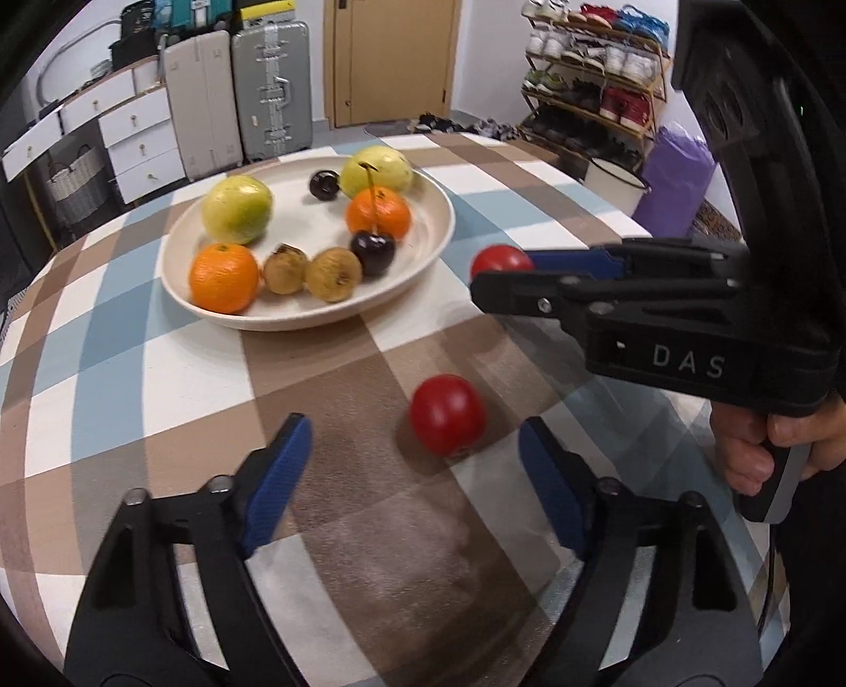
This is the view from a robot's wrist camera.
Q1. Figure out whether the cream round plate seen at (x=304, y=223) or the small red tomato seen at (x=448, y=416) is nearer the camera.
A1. small red tomato

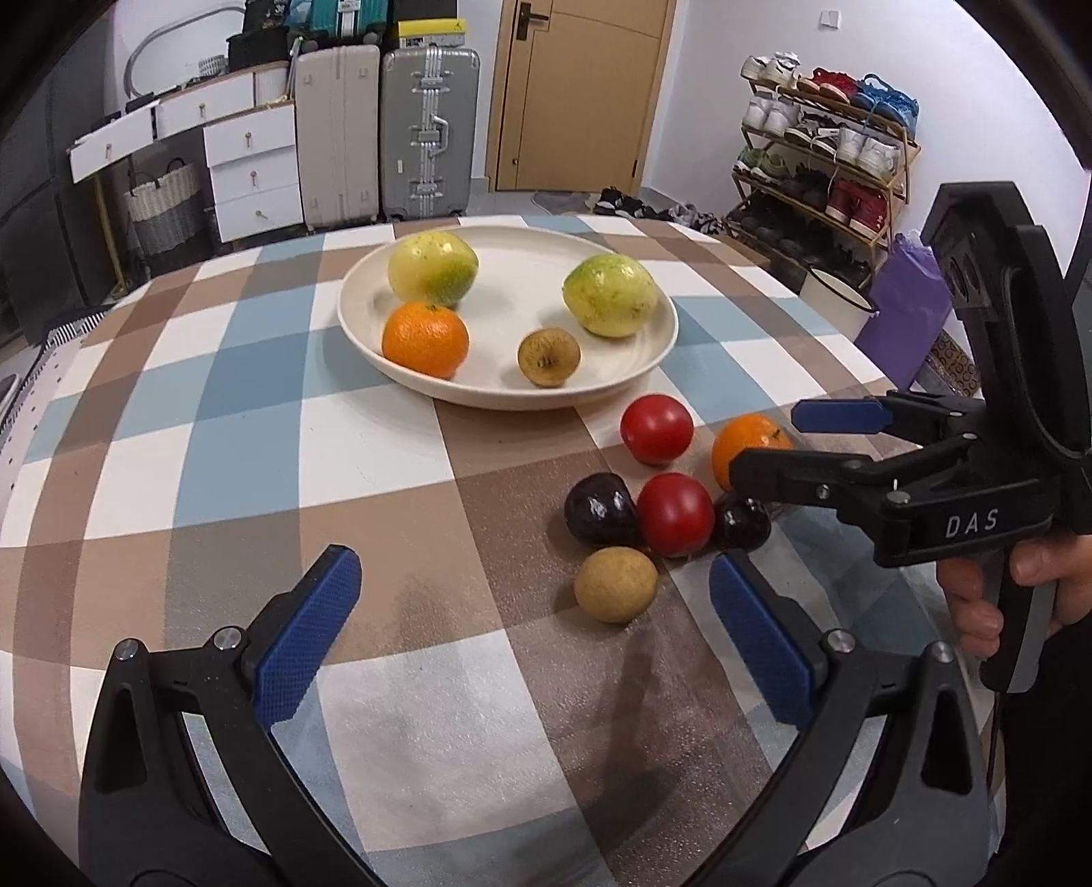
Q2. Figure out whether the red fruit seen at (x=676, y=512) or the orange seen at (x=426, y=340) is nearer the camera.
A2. red fruit

